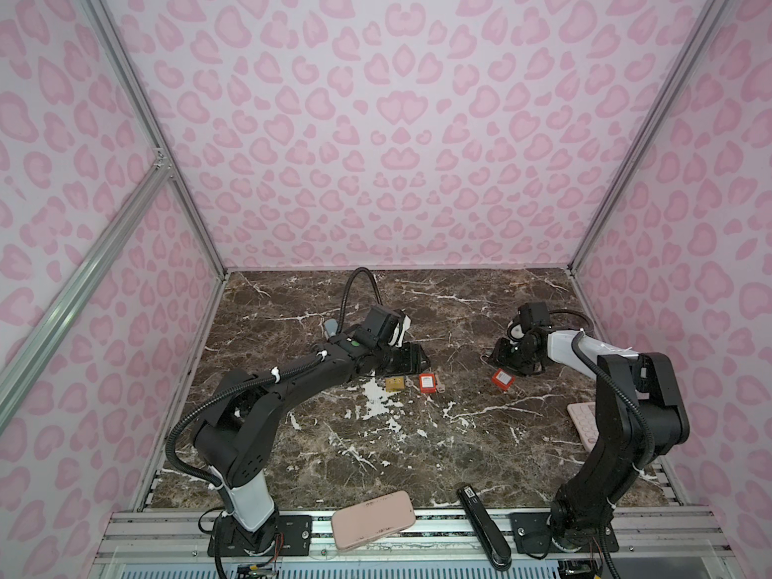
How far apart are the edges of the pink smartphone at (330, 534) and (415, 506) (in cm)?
17.5
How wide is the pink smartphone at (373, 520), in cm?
6.8
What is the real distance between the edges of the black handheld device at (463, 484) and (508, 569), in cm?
15.7
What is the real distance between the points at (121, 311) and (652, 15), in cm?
127.2
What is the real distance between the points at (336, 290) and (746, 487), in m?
1.033
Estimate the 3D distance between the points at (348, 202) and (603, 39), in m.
0.686
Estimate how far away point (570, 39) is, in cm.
78.4
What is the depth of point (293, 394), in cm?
52.2
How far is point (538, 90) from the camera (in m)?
0.859
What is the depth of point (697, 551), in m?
0.734
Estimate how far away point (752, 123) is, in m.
0.686
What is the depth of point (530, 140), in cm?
94.5
